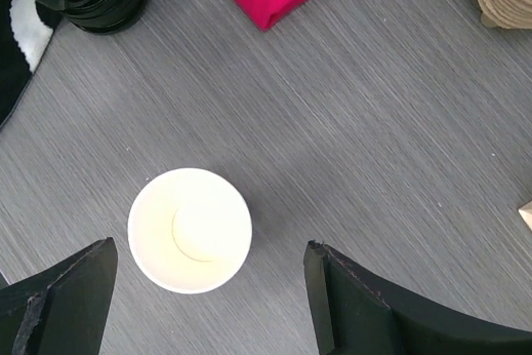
For the tan paper cup at (189, 219), the width is 8.7 centimetres.
